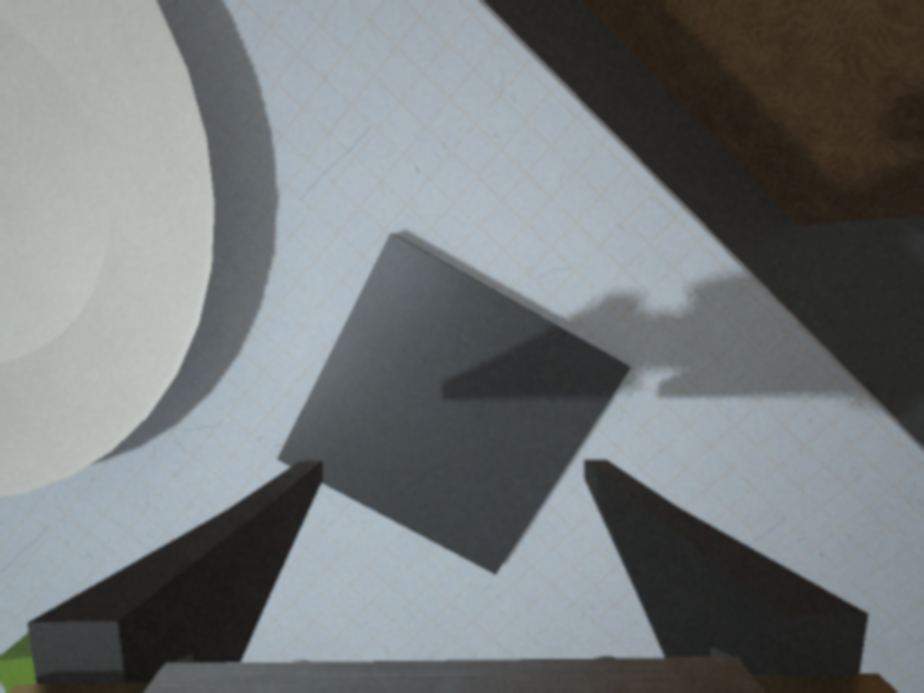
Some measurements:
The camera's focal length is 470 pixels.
The side-to-side move that centers the gripper on point (x=92, y=24) is 0.130 metres to the left.
The three-part move needed to put the fingertips on the tile at (x=450, y=405) is 0.002 metres to the left, 0.005 metres up and 0.053 metres forward.
The forward distance from the fingertips along the approach axis to point (x=159, y=15) is 0.038 metres.
For a straight-on approach to point (x=159, y=15), shift the end effector 0.099 metres to the left and 0.146 metres up.
